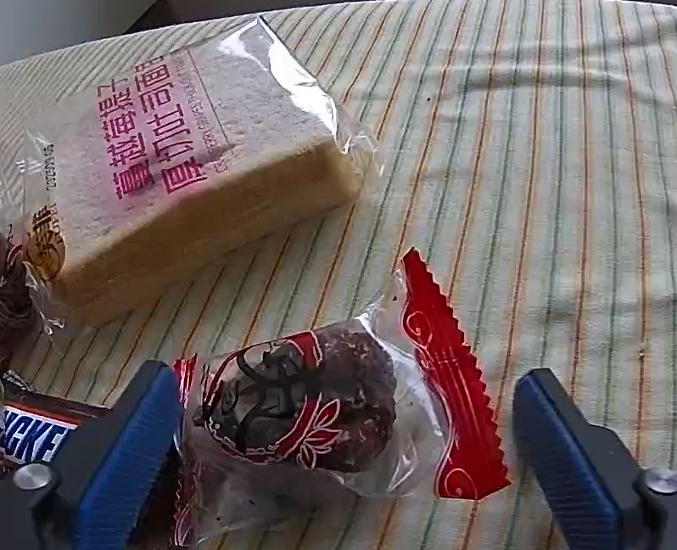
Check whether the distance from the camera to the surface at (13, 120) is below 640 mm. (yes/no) yes
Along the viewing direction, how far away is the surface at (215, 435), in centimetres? It's roughly 10.9 cm from the lens.
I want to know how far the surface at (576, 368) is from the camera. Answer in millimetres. It's 121 mm away.
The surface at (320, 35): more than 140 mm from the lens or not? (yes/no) yes
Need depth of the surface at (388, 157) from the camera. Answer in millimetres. Around 178 mm.
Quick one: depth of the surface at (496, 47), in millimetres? Looks like 200 mm.
